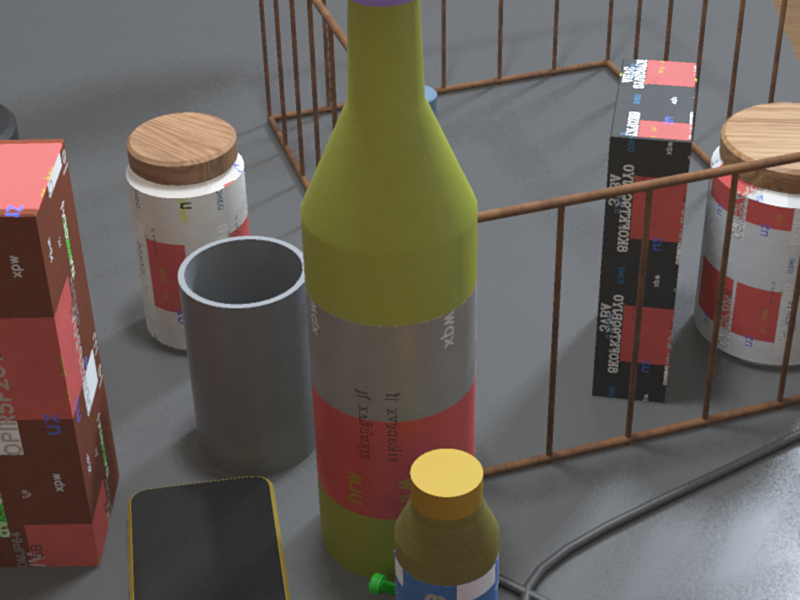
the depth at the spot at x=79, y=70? The spot at x=79, y=70 is at a depth of 117.9 cm.
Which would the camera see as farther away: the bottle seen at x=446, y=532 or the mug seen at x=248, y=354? In terms of distance to the camera, between the bottle seen at x=446, y=532 and the mug seen at x=248, y=354 the larger belongs to the mug.
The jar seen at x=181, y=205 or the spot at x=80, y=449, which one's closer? Checking the spot at x=80, y=449 against the jar seen at x=181, y=205, the one with less depth is the spot at x=80, y=449.
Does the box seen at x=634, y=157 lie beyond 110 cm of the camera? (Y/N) N
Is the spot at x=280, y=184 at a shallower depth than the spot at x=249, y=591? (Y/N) N
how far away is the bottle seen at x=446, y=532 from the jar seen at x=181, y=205 Measured point to point, the jar seen at x=181, y=205 and the bottle seen at x=446, y=532 are 27.7 cm apart.
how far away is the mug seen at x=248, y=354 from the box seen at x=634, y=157 The box seen at x=634, y=157 and the mug seen at x=248, y=354 sit about 21.4 cm from each other.
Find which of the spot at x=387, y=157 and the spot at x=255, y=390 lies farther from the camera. Of the two, the spot at x=387, y=157 and the spot at x=255, y=390, the farther is the spot at x=255, y=390.
